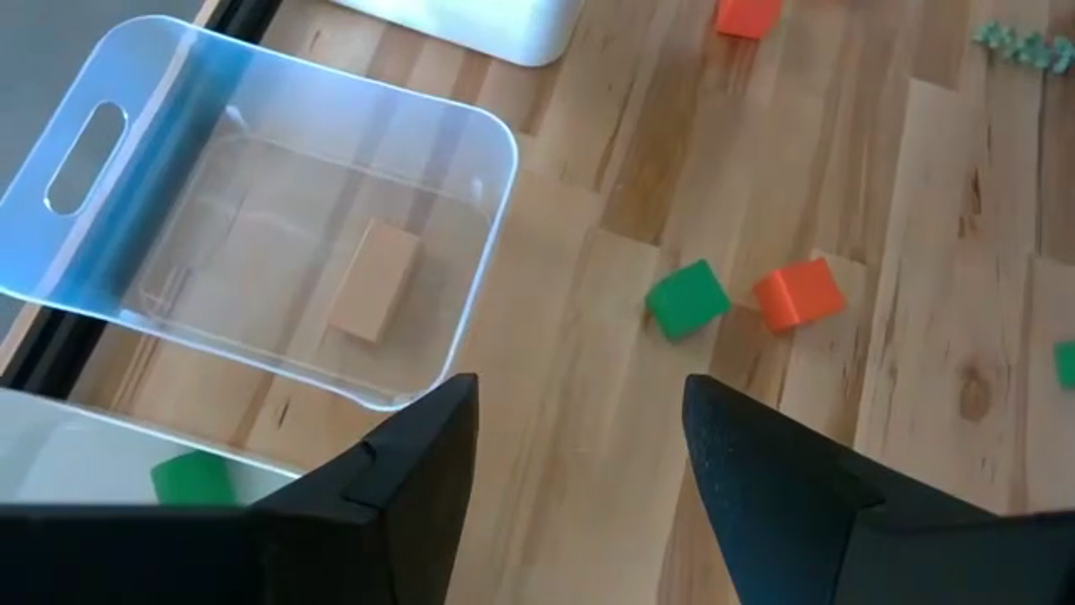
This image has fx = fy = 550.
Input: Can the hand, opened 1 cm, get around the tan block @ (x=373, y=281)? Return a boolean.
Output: false
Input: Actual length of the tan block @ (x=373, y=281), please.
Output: 6.3 cm
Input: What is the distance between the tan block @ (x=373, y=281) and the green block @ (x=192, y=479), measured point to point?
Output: 12.4 cm
